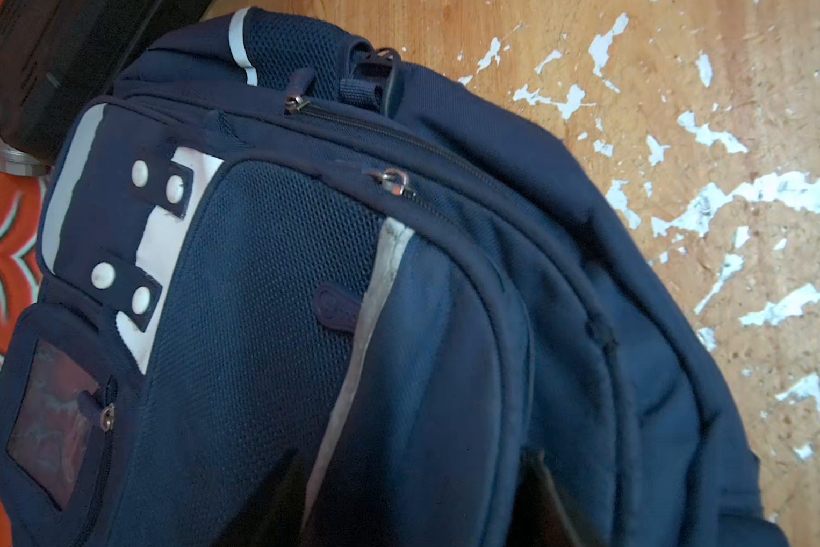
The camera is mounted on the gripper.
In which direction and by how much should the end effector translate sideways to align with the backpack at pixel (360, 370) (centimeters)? 1.1cm left
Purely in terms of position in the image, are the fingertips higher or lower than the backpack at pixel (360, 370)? Lower
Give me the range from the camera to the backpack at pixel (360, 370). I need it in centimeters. 10.1cm
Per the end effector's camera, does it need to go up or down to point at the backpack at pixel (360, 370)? Up
